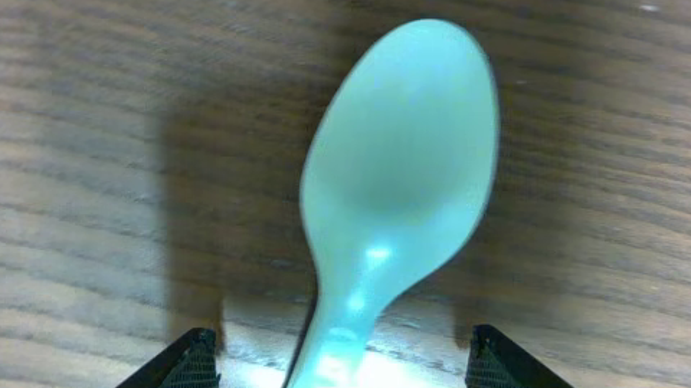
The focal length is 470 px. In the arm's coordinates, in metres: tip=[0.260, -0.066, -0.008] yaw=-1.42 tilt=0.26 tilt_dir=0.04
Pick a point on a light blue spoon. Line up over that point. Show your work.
Light blue spoon: pixel (403, 150)
Spot straight below the gripper: (326, 345)
Offset right in the picture ≈ 0.014 m
Offset up in the picture ≈ 0.042 m
Picture right, in the arm's axes = (cos(yaw), sin(yaw)) = (cos(-1.42), sin(-1.42)) = (0.150, -0.989)
Picture up, in the arm's axes = (-sin(yaw), cos(yaw)) = (0.989, 0.150)
Move = offset right * picture right + offset up * picture up = 0.014 * (0.150, -0.989) + 0.042 * (0.989, 0.150) = (0.044, -0.008) m
New position = tip + move = (0.260, -0.066) + (0.044, -0.008) = (0.304, -0.074) m
Distance to move = sqrt(0.044^2 + (-0.008)^2) = 0.045 m
Lined up to begin with (within 0.02 m)? 0.045 >= 0.02, so no
